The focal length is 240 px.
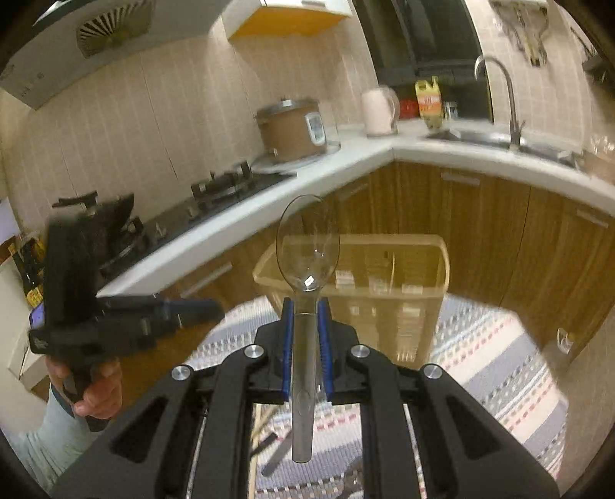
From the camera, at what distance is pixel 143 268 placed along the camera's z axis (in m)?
0.43

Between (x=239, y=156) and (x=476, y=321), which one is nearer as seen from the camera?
(x=476, y=321)

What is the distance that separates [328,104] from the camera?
1207 millimetres

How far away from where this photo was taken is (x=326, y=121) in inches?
48.75

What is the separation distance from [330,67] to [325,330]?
1435 millimetres

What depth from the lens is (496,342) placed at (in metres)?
0.22

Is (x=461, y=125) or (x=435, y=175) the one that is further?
(x=461, y=125)

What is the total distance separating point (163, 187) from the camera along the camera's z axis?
845 millimetres

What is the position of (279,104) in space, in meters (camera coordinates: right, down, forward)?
(-0.096, -0.532, 0.745)

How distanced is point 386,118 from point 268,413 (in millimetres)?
1114

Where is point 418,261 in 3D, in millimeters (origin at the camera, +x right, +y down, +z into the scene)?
(115, 12, 223)

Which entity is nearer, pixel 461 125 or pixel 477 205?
pixel 477 205

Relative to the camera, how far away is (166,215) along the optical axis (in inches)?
28.70

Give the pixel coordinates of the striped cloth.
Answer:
[500,364]

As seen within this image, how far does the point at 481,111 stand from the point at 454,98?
16.9 centimetres

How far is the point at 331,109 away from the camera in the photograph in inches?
48.46

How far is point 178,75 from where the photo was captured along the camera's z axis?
0.70 metres

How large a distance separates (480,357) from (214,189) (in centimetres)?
80.0
